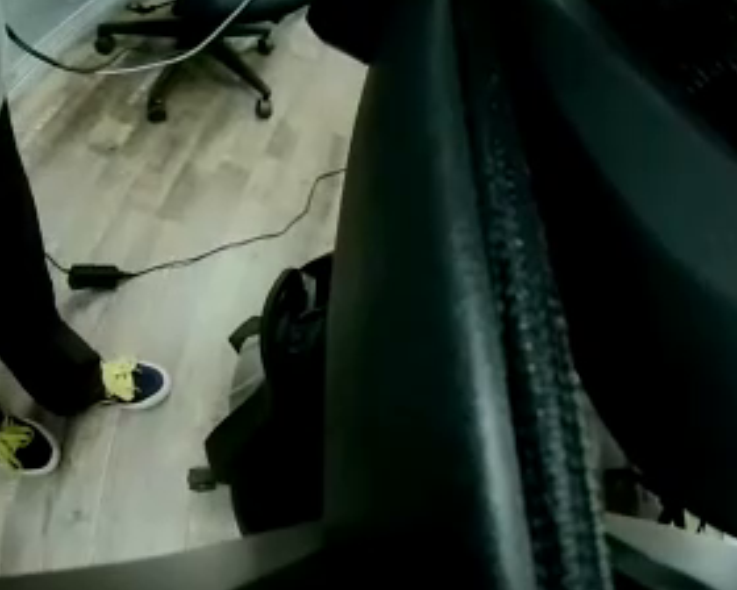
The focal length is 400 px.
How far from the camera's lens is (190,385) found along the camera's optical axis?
97.4 centimetres

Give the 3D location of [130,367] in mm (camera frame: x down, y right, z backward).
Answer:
(158, -543, -879)

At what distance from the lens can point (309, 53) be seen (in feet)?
5.469

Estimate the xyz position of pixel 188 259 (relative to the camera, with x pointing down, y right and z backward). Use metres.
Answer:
(-0.096, -0.496, -1.100)

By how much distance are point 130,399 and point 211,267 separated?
40.8cm

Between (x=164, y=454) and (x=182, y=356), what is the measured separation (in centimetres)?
23.6

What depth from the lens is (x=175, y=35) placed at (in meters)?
1.243

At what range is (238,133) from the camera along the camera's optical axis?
1338 mm

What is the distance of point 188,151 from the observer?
48.37 inches

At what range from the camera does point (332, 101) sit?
1.608m

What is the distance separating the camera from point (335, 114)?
1577mm

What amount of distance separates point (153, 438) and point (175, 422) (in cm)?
6.0

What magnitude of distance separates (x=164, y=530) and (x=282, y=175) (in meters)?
1.071

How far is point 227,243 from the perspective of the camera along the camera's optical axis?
1.168 metres

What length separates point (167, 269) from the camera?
1064 millimetres

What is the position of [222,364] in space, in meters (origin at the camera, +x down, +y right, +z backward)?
(0.175, -0.376, -1.028)
